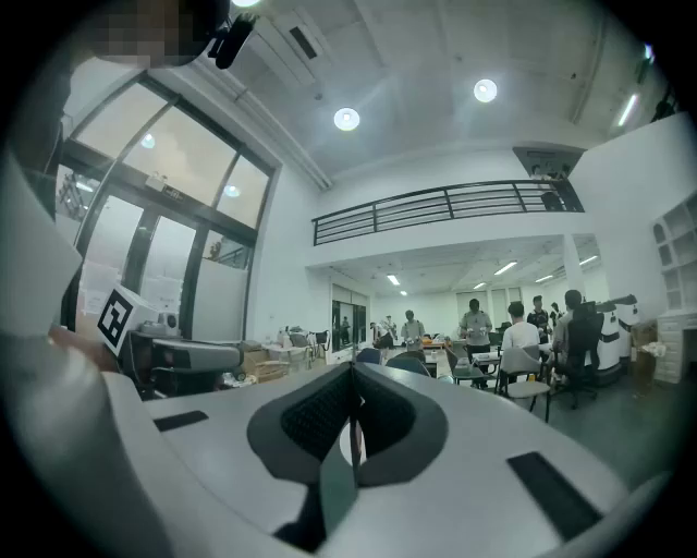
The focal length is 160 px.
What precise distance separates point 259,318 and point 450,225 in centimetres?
408.0

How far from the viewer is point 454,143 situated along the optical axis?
10.187ft

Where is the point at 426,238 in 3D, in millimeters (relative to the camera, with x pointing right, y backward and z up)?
(1466, -3018, 876)

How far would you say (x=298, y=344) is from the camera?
2.773 meters

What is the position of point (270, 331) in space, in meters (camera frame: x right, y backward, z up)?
(-1.606, -3.032, -0.975)

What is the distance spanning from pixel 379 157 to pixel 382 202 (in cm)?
154.0

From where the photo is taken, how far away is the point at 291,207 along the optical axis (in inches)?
151.78

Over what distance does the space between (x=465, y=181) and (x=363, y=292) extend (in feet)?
18.229

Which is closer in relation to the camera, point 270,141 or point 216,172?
point 216,172

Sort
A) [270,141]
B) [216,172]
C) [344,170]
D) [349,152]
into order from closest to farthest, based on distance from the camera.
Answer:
1. [216,172]
2. [270,141]
3. [349,152]
4. [344,170]

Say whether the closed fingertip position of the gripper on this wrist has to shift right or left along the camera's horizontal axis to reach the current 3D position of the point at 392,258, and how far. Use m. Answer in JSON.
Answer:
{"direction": "right", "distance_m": 1.059}

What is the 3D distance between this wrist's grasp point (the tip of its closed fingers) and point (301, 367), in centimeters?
389.5

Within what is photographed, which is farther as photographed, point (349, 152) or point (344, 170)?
point (344, 170)

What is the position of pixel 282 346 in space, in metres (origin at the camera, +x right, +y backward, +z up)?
(-1.141, -2.535, -1.049)

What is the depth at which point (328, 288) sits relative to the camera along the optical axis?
5121 millimetres

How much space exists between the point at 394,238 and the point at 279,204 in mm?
2752

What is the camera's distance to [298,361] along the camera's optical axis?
10.949 feet

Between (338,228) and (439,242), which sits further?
(338,228)

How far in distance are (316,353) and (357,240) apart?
2571mm

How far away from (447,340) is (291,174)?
861.8cm

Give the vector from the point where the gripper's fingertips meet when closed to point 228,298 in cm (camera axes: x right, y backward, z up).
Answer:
(-230.6, -257.8, -23.2)

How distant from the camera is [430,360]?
2544 millimetres

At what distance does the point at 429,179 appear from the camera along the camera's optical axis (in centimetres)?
345.0

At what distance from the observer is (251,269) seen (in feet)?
10.122

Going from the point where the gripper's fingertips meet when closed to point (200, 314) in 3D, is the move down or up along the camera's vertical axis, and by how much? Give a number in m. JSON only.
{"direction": "down", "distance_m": 0.476}

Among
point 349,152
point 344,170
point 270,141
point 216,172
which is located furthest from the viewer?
point 344,170

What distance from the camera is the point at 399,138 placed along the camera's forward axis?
3.354 metres
